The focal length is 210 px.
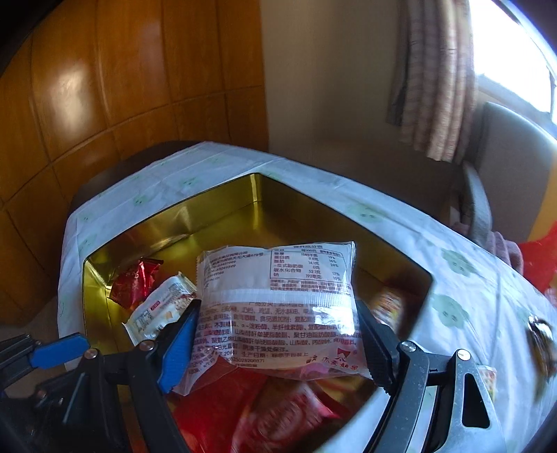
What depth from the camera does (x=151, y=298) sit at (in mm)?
187

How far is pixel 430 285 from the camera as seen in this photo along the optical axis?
15.4 cm

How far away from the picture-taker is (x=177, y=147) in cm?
67.1

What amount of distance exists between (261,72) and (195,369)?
1.776 m

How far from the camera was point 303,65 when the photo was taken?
3.438ft

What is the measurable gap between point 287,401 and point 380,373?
3.26 inches

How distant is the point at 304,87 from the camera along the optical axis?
1.163 metres

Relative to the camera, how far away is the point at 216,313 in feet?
0.315

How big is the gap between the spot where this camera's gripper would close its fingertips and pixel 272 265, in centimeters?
3.1

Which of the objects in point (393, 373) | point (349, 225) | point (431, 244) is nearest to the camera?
point (393, 373)

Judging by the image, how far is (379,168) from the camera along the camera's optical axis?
114.1 centimetres

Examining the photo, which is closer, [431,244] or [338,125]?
[431,244]

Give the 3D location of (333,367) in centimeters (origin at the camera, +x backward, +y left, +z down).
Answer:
(-8.8, -2.7, 6.0)

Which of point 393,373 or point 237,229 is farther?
point 237,229

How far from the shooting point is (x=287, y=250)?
0.120 metres

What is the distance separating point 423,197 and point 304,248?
4.119 ft

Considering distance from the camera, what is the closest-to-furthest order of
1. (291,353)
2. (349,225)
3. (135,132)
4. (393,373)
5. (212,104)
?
(393,373), (291,353), (349,225), (135,132), (212,104)

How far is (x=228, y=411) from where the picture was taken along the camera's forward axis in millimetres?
113

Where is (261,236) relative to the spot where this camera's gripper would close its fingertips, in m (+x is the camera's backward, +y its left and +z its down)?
(-0.148, 0.022, -0.045)

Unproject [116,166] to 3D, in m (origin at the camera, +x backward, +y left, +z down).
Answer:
(-0.653, 0.662, -0.312)

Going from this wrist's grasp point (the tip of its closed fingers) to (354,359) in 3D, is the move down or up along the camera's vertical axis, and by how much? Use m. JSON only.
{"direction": "down", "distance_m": 0.020}

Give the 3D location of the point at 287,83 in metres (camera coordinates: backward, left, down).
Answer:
(-1.221, -0.071, -1.138)

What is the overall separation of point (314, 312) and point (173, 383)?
2.80 inches

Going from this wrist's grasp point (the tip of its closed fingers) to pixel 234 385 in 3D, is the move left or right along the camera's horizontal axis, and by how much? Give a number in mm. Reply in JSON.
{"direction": "left", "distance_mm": 33}

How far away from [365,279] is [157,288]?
0.236 meters

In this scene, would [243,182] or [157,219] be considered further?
[243,182]

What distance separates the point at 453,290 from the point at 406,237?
10.6cm
